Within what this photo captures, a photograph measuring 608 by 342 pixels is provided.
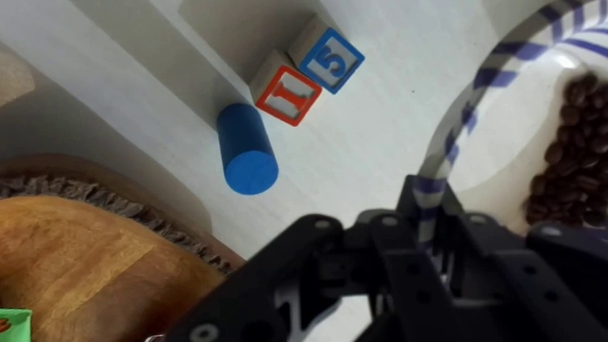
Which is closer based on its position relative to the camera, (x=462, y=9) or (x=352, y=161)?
(x=462, y=9)

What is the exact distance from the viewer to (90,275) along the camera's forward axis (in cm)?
31.0

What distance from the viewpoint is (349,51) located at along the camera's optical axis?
24.6 centimetres

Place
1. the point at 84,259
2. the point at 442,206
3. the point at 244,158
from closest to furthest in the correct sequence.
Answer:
the point at 442,206 < the point at 244,158 < the point at 84,259

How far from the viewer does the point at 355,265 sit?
0.404 feet

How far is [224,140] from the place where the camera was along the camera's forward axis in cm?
25.5

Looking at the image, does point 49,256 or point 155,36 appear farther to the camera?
point 49,256

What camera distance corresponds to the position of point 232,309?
93 millimetres

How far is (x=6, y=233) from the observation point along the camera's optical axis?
0.913 ft

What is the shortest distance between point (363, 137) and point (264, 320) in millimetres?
243

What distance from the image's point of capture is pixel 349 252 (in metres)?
0.123

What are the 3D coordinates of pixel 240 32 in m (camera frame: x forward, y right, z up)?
(0.261, -0.037, 0.082)

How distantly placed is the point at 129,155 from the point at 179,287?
0.358 ft

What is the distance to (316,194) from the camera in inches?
13.38

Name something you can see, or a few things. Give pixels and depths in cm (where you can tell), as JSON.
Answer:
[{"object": "bowl", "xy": [501, 134]}, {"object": "brown wooden dish", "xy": [63, 230], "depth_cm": 28.6}, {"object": "blue cylinder", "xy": [248, 149], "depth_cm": 23.5}]

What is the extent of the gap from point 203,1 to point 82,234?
0.535ft

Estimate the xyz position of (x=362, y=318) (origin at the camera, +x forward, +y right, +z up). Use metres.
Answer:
(0.437, 0.058, -0.146)

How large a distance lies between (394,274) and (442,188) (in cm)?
5.5
